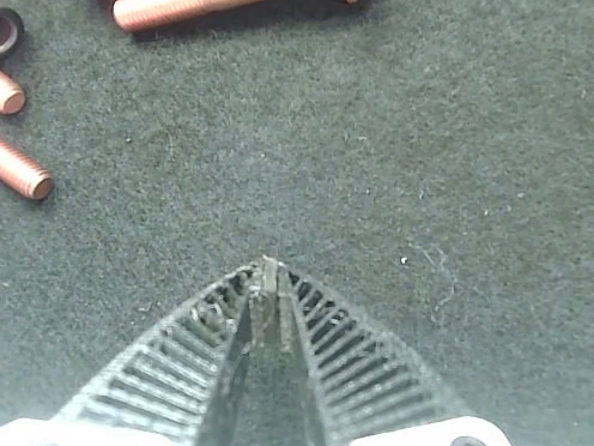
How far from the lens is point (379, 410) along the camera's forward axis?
0.089 meters

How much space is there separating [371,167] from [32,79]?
110 millimetres

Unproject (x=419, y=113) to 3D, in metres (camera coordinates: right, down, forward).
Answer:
(0.032, -0.029, 0.141)

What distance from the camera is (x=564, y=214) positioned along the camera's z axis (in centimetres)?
13.3

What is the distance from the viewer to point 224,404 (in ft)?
0.323

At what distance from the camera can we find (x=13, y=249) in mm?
168

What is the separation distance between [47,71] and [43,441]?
12.7 cm

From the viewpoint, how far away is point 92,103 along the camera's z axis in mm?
164

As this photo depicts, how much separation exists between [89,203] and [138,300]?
0.033 metres

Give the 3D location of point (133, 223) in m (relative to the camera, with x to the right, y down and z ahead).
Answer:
(-0.048, 0.000, 0.159)

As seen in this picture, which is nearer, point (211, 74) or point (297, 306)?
point (297, 306)

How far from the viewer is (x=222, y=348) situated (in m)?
0.101

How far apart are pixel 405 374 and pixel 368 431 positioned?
0.013 metres

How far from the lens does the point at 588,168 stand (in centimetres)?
13.2

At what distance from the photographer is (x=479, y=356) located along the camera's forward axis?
0.438 feet

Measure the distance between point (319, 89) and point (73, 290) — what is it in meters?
0.093

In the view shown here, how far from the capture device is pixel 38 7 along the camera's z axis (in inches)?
6.60

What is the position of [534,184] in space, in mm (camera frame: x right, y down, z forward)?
(58, -10, 134)

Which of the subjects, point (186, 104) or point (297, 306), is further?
point (186, 104)

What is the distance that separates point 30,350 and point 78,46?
3.60 inches

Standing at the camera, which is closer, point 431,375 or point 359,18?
point 431,375
